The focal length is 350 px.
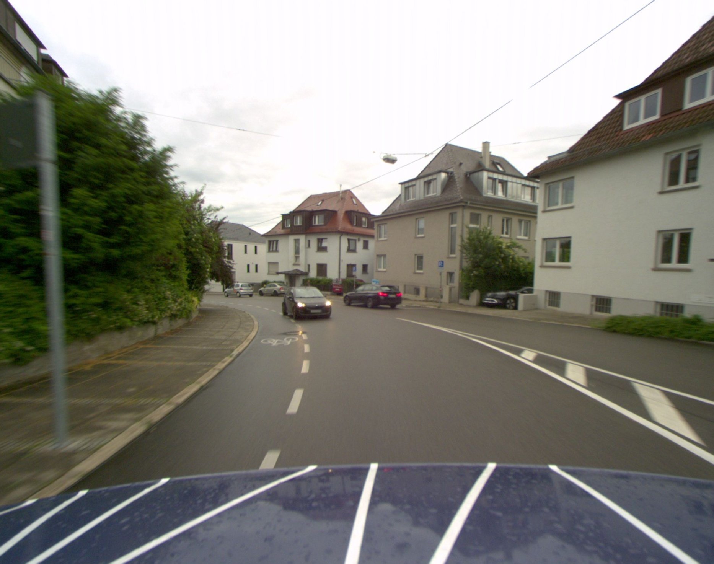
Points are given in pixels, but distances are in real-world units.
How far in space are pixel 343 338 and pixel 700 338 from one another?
998 cm

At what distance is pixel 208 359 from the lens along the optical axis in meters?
7.85

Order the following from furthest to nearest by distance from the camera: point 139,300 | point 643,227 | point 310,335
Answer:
point 643,227 → point 310,335 → point 139,300

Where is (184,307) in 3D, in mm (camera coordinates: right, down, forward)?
(-5595, 857, 11680)

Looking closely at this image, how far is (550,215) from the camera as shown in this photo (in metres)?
18.2

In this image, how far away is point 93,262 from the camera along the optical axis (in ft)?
19.3

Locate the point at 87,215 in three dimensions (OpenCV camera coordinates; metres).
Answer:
(-4.03, -0.99, 5.48)

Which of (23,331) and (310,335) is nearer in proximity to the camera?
(23,331)

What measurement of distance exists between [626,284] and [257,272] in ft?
165

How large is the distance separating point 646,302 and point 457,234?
13095 millimetres

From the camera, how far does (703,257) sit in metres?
11.8

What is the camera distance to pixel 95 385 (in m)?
5.65

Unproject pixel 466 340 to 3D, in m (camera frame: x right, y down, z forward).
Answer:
(3.14, 1.66, 9.70)

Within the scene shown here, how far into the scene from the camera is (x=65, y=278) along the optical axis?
264 inches

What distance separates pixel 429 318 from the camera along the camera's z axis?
1606cm

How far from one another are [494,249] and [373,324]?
11149 millimetres

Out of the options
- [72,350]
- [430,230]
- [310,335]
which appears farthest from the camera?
[430,230]

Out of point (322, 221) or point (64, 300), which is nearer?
point (64, 300)

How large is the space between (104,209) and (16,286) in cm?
174

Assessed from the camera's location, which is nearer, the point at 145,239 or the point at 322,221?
the point at 145,239

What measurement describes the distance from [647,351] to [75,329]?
41.0 feet

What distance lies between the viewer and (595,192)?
51.7 ft

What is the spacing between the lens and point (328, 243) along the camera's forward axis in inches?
1644
